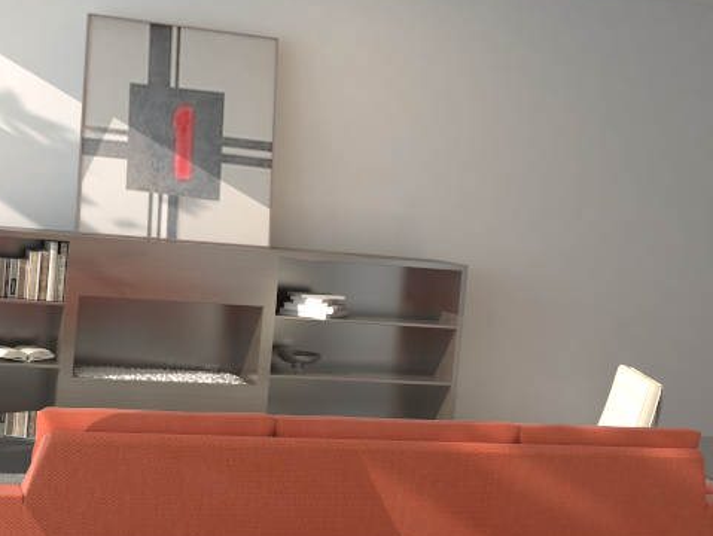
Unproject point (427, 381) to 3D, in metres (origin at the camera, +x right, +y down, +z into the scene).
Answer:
(0.45, 0.72, 8.33)

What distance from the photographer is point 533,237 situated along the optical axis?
30.4ft

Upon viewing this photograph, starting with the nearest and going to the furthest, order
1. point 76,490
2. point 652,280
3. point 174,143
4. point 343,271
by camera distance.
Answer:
point 76,490 → point 174,143 → point 343,271 → point 652,280

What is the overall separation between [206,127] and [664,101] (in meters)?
3.45

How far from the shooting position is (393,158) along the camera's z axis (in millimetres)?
8872

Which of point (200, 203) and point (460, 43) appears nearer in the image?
point (200, 203)

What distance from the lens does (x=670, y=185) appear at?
9.60 meters

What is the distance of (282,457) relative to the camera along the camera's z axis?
3658 mm

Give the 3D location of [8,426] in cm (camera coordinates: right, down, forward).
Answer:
(-140, 64, 530)

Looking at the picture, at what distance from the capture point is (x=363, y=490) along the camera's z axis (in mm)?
3763

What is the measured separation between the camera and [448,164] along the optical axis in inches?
355

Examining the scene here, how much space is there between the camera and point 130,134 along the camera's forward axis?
802cm

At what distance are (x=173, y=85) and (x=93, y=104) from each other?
20.3 inches

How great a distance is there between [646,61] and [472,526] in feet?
20.5

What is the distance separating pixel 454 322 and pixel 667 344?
209 cm

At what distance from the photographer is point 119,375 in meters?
7.70

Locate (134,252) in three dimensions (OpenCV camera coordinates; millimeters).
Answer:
(-1288, -91, 7665)

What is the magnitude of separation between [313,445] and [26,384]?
4748 millimetres

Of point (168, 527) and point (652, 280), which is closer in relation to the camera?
point (168, 527)

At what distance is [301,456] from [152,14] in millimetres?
5187

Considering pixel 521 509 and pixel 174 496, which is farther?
pixel 521 509

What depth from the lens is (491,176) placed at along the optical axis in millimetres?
9125

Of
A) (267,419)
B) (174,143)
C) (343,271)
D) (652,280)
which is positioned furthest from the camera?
(652,280)
